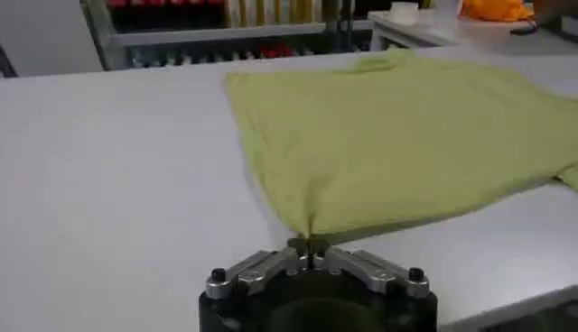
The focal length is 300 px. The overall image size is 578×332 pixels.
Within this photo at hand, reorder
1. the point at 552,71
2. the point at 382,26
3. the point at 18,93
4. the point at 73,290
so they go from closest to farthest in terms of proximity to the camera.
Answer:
the point at 73,290
the point at 18,93
the point at 552,71
the point at 382,26

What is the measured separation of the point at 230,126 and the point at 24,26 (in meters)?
1.812

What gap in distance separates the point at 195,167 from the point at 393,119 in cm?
26.6

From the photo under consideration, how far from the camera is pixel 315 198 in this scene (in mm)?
274

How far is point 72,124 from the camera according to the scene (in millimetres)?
408

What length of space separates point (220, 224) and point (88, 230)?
111 mm

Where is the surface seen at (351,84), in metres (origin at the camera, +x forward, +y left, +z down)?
(0.510, -0.106, -0.146)

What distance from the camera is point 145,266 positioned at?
22.2 cm

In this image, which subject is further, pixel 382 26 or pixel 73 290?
pixel 382 26

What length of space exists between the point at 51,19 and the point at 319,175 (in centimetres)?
190.6

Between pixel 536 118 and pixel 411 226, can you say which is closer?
pixel 411 226

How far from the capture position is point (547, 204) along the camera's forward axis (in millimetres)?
279

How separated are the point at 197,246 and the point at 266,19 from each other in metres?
1.259

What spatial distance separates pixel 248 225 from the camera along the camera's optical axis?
0.255 metres

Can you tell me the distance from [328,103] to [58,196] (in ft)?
1.140

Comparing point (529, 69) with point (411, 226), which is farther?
point (529, 69)

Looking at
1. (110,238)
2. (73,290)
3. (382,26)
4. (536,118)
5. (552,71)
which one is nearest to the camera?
(73,290)

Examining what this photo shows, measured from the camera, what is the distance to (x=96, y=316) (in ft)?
0.625

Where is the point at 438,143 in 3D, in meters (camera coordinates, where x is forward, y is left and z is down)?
(0.356, -0.178, -0.031)

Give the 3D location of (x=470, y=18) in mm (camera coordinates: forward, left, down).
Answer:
(1115, -683, -571)

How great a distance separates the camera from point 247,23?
1264 mm

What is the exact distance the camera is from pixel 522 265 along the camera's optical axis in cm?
22.3

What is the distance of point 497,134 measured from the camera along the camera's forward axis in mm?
374
